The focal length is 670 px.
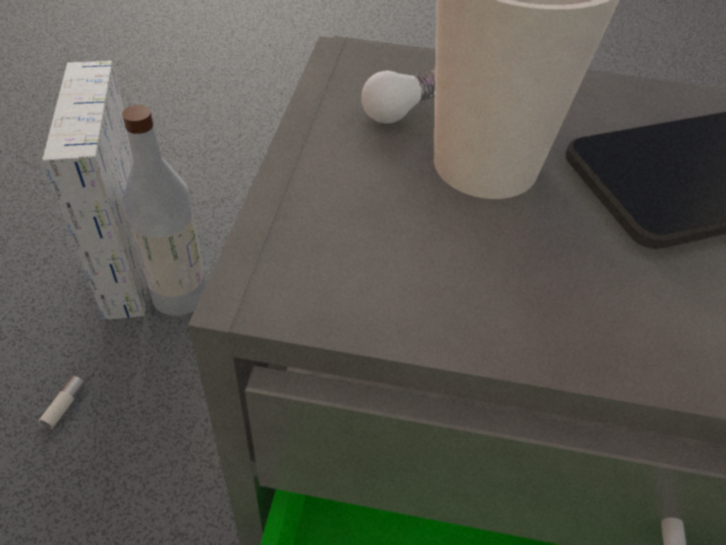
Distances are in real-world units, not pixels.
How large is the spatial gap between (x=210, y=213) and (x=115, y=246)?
10.24 inches

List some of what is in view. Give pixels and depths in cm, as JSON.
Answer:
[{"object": "bottle", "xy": [161, 221], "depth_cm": 78.9}, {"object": "box", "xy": [96, 185], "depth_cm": 74.1}, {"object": "bulb", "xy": [396, 94], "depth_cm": 32.2}, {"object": "battery", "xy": [62, 402], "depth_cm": 80.0}]

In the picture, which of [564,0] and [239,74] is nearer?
[564,0]

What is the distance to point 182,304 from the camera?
904mm

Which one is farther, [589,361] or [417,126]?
[417,126]

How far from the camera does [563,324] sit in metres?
0.258

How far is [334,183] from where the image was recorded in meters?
0.308

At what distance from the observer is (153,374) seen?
85.2cm

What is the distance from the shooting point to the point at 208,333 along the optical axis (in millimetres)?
250

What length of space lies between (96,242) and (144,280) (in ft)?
0.466

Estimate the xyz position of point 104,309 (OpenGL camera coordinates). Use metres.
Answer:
(-0.343, -0.049, -0.891)

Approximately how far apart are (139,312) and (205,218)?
0.678 ft

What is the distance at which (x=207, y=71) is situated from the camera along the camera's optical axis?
133.3 cm

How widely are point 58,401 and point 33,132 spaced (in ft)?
1.938

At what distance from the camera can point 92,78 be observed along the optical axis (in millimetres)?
813

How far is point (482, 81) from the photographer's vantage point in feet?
0.845

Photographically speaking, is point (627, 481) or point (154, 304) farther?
point (154, 304)

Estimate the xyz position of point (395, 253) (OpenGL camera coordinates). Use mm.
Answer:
(13, 8, -279)
